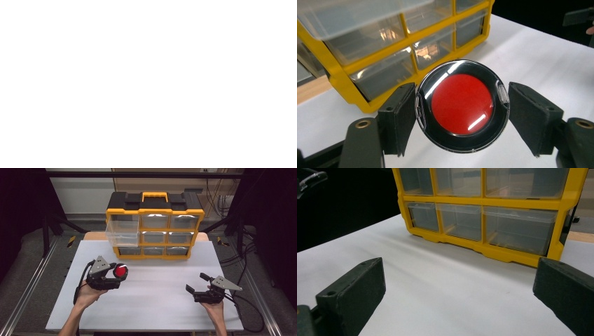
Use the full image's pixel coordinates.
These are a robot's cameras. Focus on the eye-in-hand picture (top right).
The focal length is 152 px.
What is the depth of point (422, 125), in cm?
8.0
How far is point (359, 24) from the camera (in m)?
0.125
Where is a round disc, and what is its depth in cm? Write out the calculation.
Pixel: (462, 105)
Edge pixels: (447, 61), (474, 151)
Span in pixels = √((474 - 447)² + (151 - 61)²) = 94 px
Real span ≈ 5.0 cm
Depth = focal length · real span / span in pixels = 152 · 5.0 / 94 = 8.1 cm
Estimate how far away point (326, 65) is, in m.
0.207
